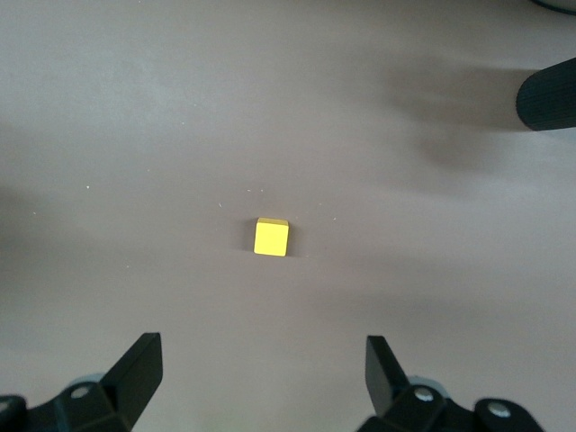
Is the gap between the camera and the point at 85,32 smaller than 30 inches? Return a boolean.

True

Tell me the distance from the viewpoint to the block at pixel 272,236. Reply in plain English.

The block at pixel 272,236 sits about 21.6 inches away.

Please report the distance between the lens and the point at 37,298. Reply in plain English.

Depth: 23.9 inches.

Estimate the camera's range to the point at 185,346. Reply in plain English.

Looks like 24.7 inches.

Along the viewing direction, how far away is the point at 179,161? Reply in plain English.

It's about 22.5 inches away.

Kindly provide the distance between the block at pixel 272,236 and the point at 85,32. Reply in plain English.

About 16.9 inches apart.

